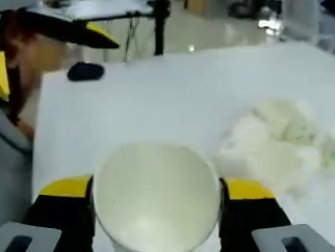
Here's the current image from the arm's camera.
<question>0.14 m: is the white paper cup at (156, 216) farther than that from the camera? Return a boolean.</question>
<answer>False</answer>
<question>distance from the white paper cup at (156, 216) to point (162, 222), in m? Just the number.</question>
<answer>0.004</answer>
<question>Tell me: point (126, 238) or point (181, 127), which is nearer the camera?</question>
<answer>point (126, 238)</answer>
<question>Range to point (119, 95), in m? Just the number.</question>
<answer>0.469</answer>
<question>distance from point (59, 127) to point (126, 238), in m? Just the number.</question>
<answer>0.339</answer>
